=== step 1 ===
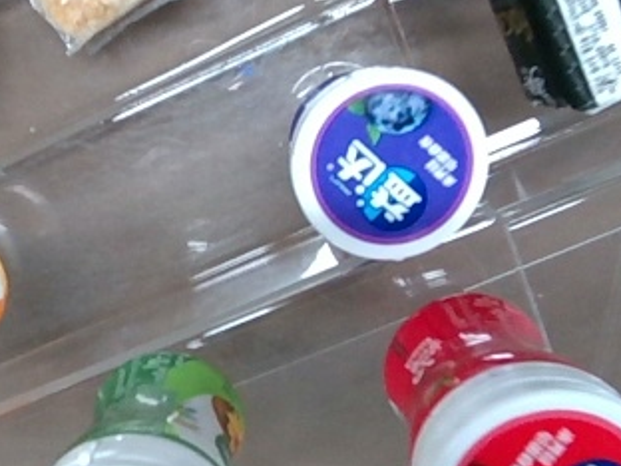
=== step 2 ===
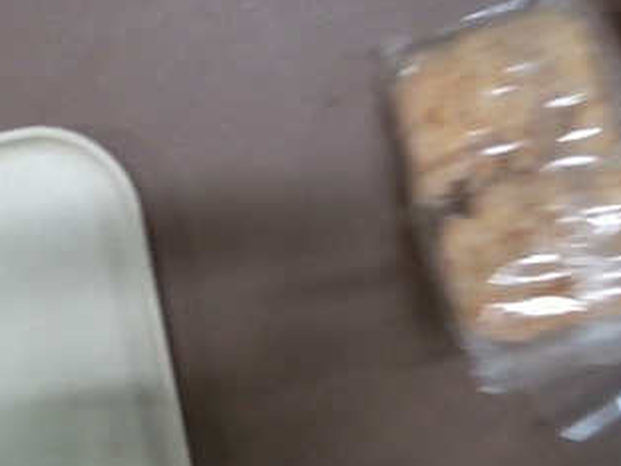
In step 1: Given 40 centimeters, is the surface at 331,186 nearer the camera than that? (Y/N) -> Y
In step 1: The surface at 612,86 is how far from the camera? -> The camera is 25.0 centimeters from the surface at 612,86.
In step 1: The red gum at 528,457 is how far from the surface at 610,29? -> 13.7 centimeters
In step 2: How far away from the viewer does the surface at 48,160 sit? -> Approximately 26.8 centimeters.
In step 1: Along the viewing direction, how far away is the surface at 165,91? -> About 38.1 centimeters from the camera.
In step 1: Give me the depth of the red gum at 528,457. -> It's 17.5 centimeters away.
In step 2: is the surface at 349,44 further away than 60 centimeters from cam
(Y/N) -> N
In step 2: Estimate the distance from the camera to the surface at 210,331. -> Maybe 28.6 centimeters.
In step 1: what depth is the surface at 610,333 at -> 41.4 centimeters or so.
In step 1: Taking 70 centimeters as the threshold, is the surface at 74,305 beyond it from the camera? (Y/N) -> N
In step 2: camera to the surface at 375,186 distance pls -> Approximately 28.3 centimeters.
